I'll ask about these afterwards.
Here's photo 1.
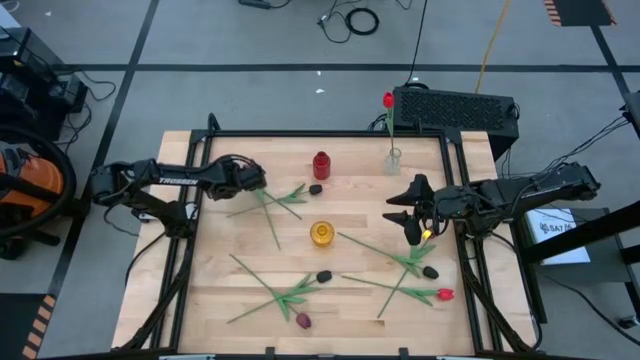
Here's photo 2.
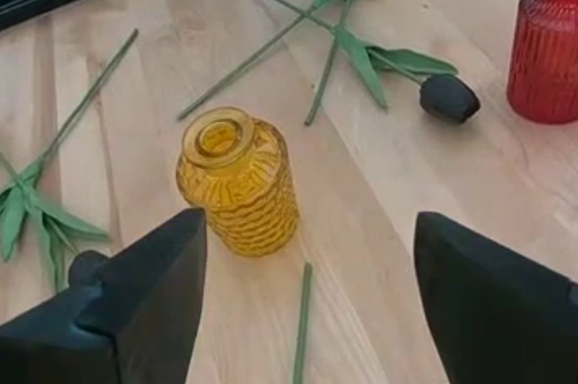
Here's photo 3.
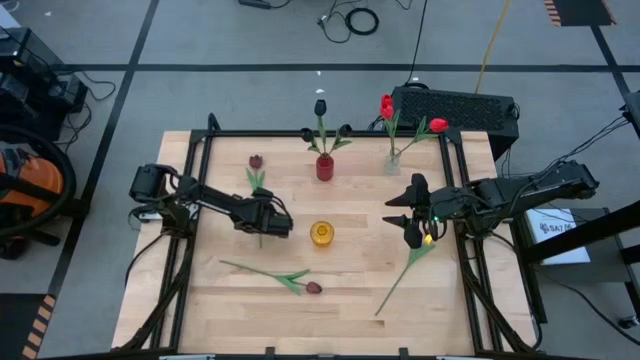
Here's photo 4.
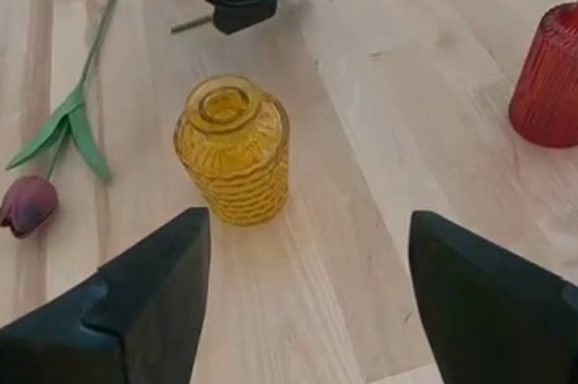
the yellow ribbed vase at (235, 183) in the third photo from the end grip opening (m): 0.068
